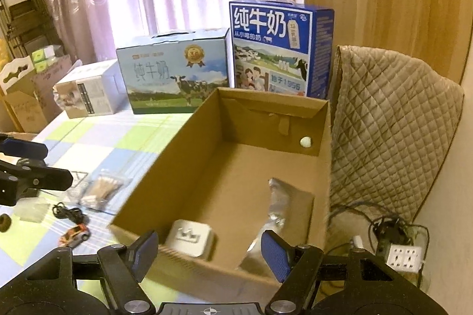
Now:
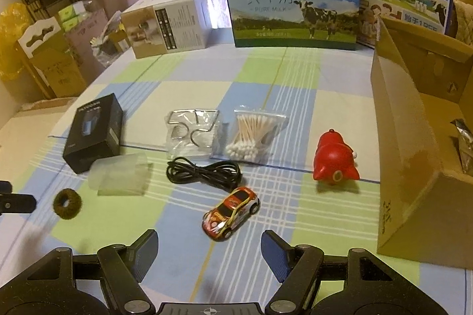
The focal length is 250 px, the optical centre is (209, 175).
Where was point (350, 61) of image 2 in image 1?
hidden
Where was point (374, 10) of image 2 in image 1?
[247, 74]
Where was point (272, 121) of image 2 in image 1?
[116, 182]
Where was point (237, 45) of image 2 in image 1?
[134, 112]
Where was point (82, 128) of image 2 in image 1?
hidden
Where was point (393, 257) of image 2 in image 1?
[157, 282]
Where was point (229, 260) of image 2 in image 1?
hidden
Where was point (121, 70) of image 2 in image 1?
[56, 127]
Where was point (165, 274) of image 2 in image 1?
hidden
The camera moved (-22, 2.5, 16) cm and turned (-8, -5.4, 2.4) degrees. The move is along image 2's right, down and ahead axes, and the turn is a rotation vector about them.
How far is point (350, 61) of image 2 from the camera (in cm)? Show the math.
Same point in image 1: hidden, so can't triangulate
Estimated depth ≈ 40.6 cm
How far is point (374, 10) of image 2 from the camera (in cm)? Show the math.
Same point in image 1: (247, 74)
Lens distortion: too large to triangulate
Estimated depth ≈ 35.4 cm
